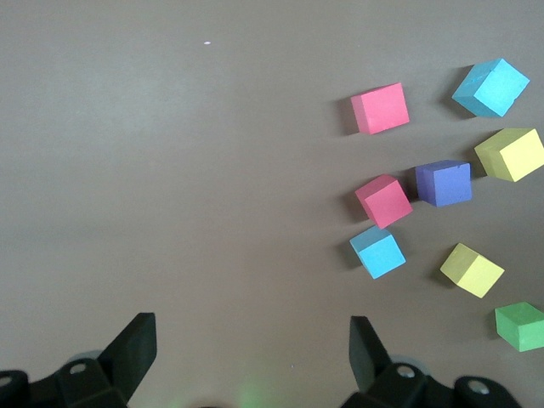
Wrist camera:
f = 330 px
Measured only along the gripper's pointing direction, how far away from the fingertips is the light-blue block at pixel column 376, row 248? A rough figure will do. Answer: 37 centimetres.
The light-blue block at pixel column 376, row 248 is on the left or the right of the end effector? Answer: Right.
